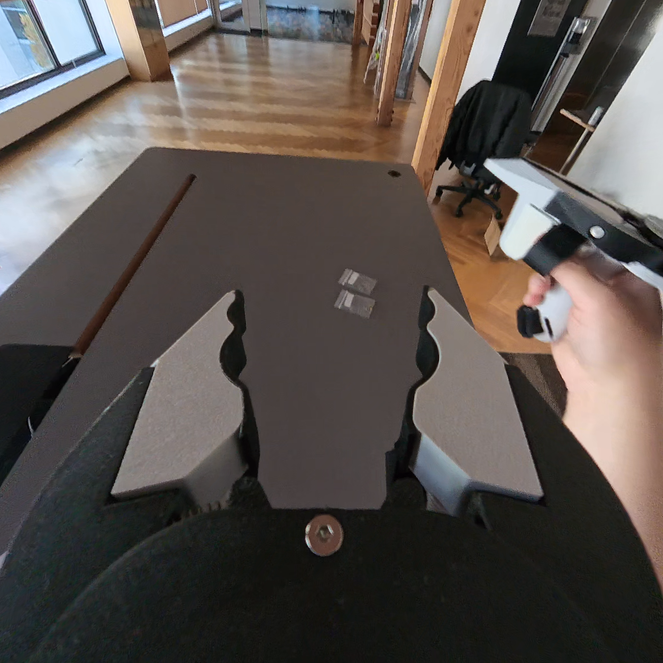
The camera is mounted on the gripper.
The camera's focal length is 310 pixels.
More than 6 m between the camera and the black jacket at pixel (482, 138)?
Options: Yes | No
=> No
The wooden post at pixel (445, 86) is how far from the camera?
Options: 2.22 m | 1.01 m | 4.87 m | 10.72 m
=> 2.22 m
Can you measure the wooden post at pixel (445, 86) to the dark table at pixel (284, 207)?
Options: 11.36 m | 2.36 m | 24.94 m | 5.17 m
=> 2.36 m
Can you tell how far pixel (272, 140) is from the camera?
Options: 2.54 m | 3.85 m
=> 3.85 m
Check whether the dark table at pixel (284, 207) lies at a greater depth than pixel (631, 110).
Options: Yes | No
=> No
